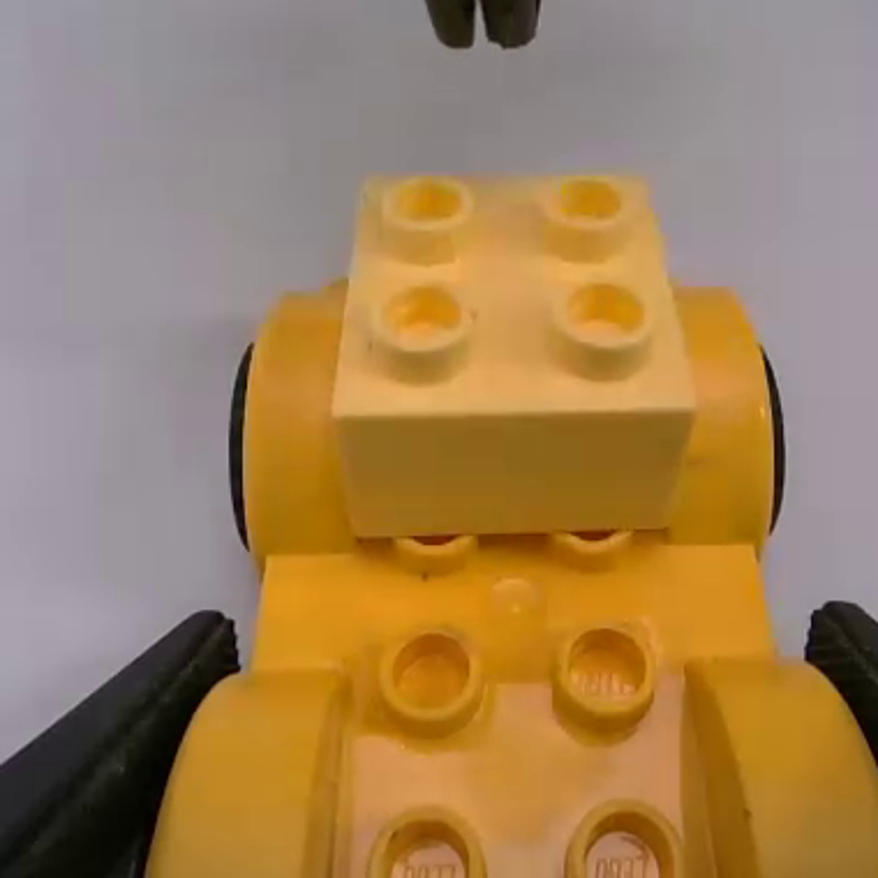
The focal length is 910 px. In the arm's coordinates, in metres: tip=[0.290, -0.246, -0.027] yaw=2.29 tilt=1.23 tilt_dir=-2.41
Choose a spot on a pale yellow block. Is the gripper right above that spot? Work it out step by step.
Pale yellow block: pixel (518, 467)
Where the gripper would land: (530, 659)
Gap right in the picture ≈ -0.001 m
Gap up in the picture ≈ 0.008 m
Picture right, in the arm's axes = (cos(yaw), sin(yaw)) = (cos(2.29), sin(2.29)) = (-0.659, 0.752)
Picture up, in the arm's axes = (-sin(yaw), cos(yaw)) = (-0.752, -0.659)
Move = gap right × picture right + gap up × picture up = -0.001 × (-0.659, 0.752) + 0.008 × (-0.752, -0.659) = (-0.005, -0.006) m
Target = tip + move = (0.290, -0.246) + (-0.005, -0.006) = (0.285, -0.252) m
Length of the move = √((-0.005)² + (-0.006)²) = 0.008 m
Lined up (within 0.02 m)? 0.008 < 0.02, so yes
